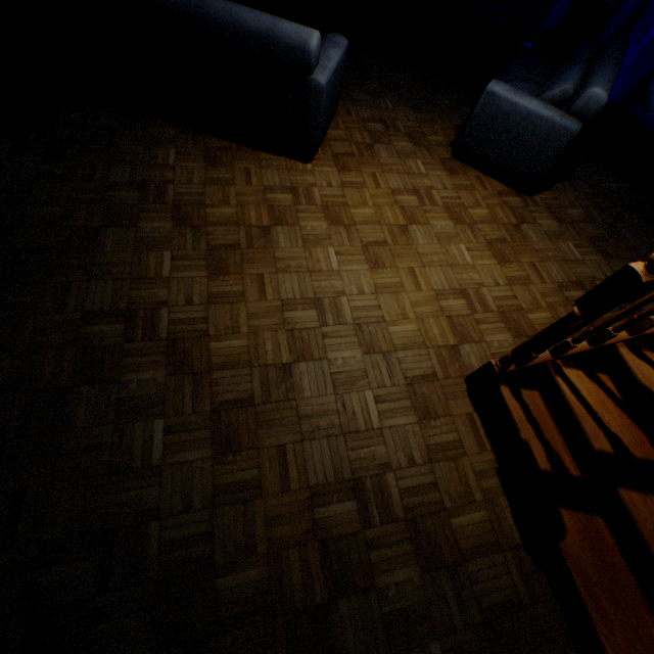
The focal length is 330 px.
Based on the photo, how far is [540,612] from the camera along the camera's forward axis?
1687mm

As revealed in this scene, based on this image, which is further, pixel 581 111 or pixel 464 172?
pixel 464 172

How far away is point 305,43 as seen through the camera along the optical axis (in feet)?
7.84

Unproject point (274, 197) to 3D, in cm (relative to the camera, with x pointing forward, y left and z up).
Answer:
(291, 47, 115)

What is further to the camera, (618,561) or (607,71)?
(607,71)

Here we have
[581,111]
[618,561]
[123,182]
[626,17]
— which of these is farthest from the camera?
[626,17]

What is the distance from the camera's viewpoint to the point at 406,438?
202 cm

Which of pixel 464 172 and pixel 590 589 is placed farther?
pixel 464 172

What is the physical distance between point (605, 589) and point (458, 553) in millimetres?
697

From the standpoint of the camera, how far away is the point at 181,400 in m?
1.91

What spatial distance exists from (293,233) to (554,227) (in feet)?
9.01

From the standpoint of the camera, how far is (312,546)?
1.66 metres

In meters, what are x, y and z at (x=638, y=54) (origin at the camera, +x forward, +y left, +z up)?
(4.82, -4.59, 4.02)

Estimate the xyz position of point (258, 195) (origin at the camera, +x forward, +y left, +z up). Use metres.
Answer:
(2.89, 0.61, 1.16)

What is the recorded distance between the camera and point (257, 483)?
1762 millimetres

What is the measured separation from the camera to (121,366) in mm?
1950

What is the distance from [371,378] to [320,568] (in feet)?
3.53

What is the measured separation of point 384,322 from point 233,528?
1594 millimetres

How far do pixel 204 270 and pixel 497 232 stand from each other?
274 cm

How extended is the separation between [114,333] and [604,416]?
2.99m

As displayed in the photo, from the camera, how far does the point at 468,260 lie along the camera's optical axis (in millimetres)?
2936

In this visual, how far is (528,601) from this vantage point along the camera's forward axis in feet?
5.59

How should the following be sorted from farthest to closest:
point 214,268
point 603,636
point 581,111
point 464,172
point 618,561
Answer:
1. point 464,172
2. point 581,111
3. point 214,268
4. point 618,561
5. point 603,636
